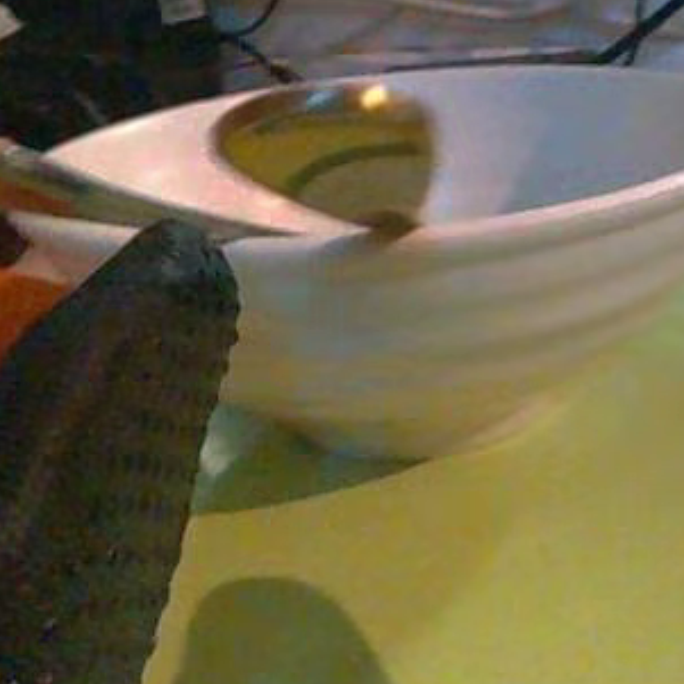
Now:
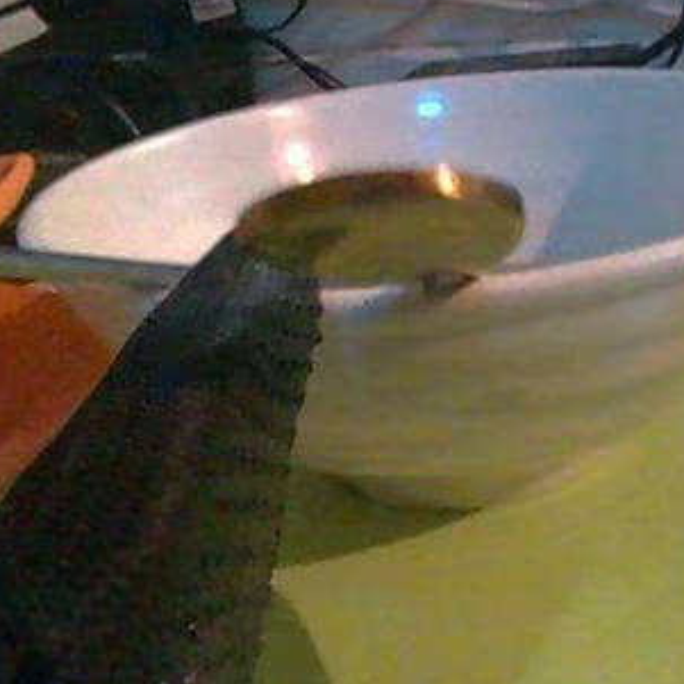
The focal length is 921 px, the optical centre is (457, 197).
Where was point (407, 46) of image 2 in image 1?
[374, 51]
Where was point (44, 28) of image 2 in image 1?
[14, 26]
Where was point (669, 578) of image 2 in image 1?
[590, 513]
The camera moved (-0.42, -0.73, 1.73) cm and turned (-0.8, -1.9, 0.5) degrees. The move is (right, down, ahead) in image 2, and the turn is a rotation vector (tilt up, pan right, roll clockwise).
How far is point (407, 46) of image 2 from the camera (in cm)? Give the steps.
Match in image 1: (374, 51)
Lens distortion: small
With the camera's turn undone = (374, 51) rotated by (0.8, 1.9, -0.5) degrees = (403, 39)
Parallax in y = 39 - 46 = -7 px, too small to triangulate
Depth by eye ≈ 56.7 cm
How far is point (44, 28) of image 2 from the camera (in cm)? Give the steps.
Match in image 1: (14, 26)
Lens distortion: small
With the camera's turn undone = (14, 26) rotated by (0.8, 1.9, -0.5) degrees = (48, 19)
Parallax in y = 19 - 28 = -9 px, too small to triangulate
Depth by eye ≈ 53.1 cm
